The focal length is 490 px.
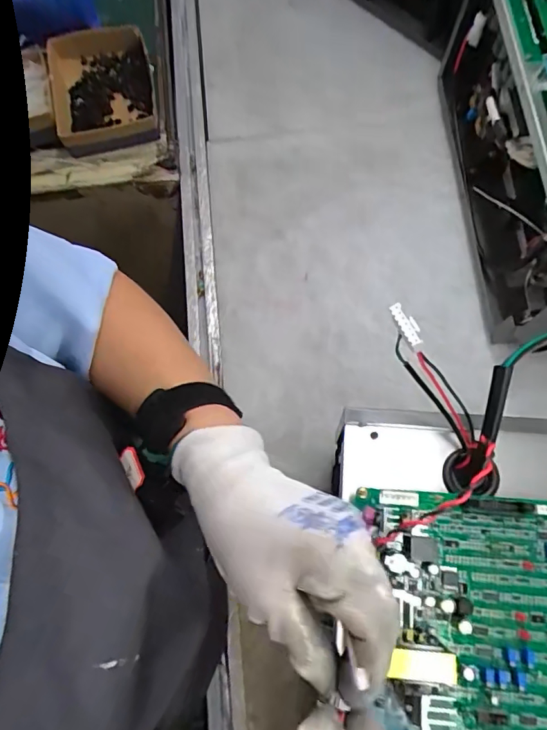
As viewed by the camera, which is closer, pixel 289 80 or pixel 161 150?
pixel 161 150

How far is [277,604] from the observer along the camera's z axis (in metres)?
0.233

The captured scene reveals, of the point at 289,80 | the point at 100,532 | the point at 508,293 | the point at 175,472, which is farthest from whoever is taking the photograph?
the point at 289,80

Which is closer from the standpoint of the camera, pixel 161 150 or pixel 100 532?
pixel 100 532

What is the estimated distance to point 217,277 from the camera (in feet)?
2.104

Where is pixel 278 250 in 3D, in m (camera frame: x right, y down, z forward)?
(0.006, -0.152, 0.653)

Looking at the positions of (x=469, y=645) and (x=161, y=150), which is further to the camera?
(x=161, y=150)

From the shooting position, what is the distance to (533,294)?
602 millimetres

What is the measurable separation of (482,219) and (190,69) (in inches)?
18.55

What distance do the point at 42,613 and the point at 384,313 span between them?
491mm

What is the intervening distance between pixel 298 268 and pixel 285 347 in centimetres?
11.3

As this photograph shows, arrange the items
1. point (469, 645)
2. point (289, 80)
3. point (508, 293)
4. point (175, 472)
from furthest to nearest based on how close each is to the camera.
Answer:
point (289, 80) > point (508, 293) > point (469, 645) > point (175, 472)

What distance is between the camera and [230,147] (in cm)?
68.0

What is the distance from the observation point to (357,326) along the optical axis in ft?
2.003

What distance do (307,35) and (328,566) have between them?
2.711 feet

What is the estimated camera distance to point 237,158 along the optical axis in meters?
0.677

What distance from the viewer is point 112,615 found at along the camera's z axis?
0.228 m

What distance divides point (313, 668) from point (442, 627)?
0.466 ft

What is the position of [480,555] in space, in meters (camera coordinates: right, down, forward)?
(0.146, 0.135, 0.347)

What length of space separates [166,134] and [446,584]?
633 mm

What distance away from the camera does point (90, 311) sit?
1.032 ft

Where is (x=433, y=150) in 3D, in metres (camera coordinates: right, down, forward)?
(0.222, -0.296, 0.680)

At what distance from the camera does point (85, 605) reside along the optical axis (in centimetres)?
21.8
